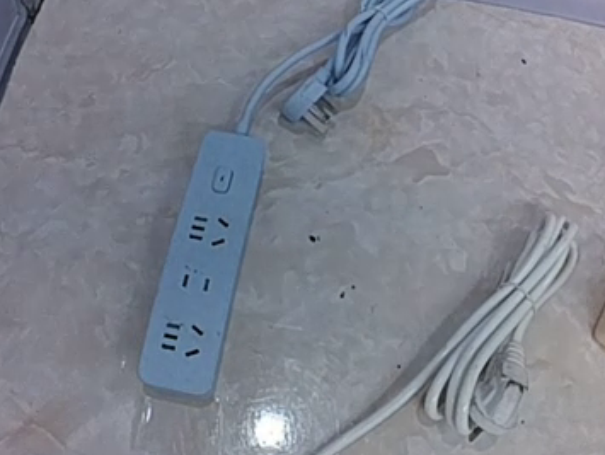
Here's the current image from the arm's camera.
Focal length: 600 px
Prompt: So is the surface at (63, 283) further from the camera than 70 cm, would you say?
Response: no

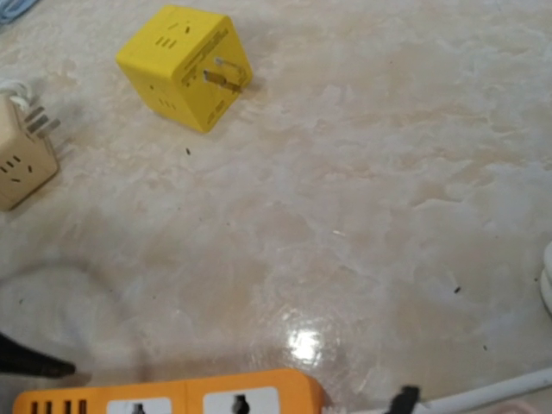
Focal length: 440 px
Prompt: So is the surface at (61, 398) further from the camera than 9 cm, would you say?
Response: yes

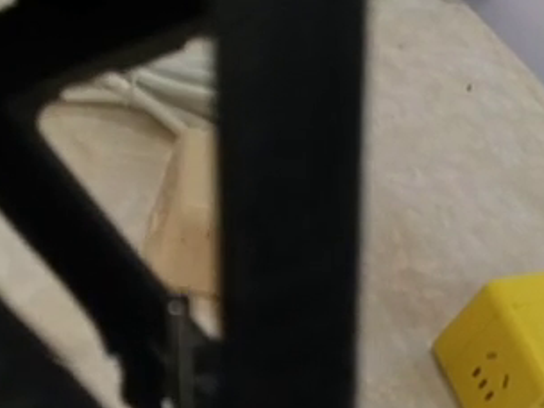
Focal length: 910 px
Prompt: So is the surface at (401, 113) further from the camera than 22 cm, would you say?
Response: yes

